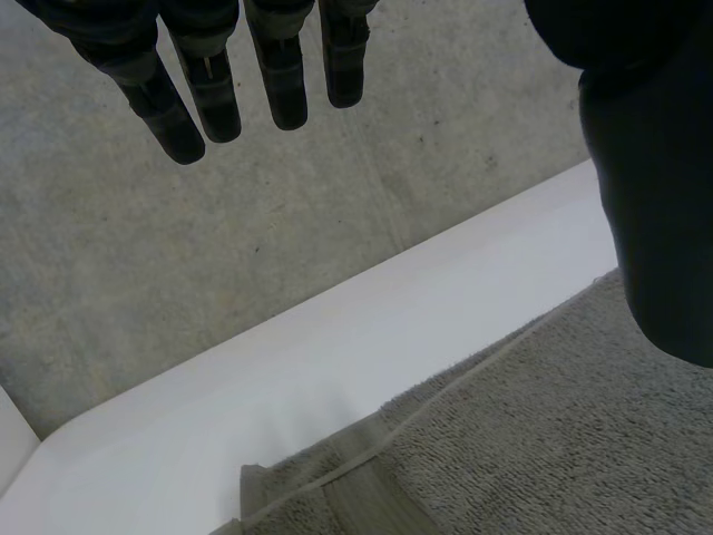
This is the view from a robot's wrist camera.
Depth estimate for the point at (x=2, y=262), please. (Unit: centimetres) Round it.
54 centimetres
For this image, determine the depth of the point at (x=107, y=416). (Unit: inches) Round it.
21 inches
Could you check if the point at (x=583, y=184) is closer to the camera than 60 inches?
yes
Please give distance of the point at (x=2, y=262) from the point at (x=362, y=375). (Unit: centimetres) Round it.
48 centimetres
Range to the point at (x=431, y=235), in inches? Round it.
29 inches
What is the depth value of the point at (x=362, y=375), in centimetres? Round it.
39 centimetres
